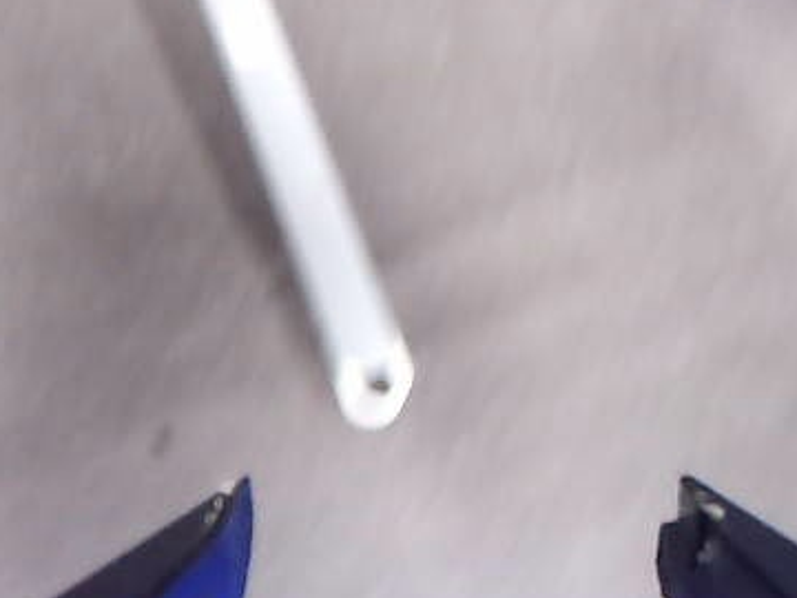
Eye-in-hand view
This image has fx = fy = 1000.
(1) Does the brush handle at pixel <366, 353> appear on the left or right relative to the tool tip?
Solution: Left
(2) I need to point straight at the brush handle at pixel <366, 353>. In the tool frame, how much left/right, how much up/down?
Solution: Left: 0.030m and down: 0.044m
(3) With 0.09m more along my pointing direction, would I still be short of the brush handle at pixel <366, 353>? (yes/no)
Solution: Yes
